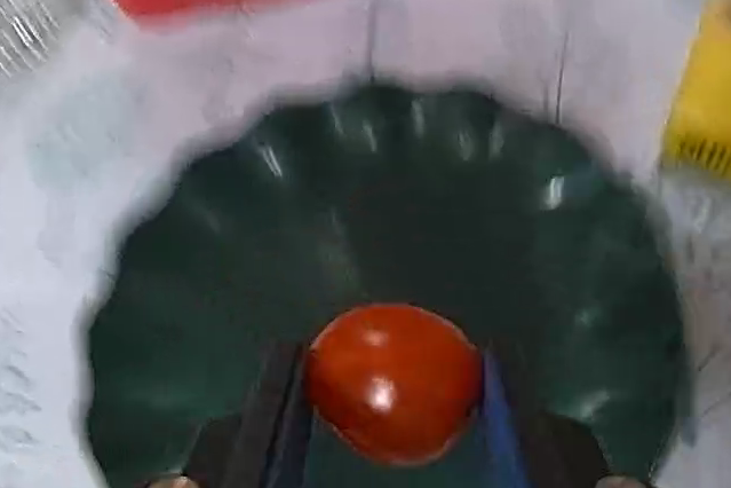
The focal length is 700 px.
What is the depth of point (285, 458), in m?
0.09
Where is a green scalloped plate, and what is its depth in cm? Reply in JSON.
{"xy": [457, 204], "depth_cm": 29.7}
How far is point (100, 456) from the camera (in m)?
0.25
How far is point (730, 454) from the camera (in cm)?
22.7
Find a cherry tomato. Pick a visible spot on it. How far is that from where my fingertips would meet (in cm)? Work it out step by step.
Where the fingertips would meet: at (399, 371), depth ~ 12.9 cm
Cherry tomato: at (392, 375), depth ~ 10.9 cm
Ahead = object depth - fingertip depth = 10.9 - 12.9 = -2.0 cm
Right of the fingertips ~ -0.1 cm
Down from the fingertips ~ -0.5 cm
Total distance = sqrt(ahead**2 + right**2 + down**2) = sqrt((-2.0)**2 + (-0.1)**2 + (-0.5)**2) = 2.1 cm
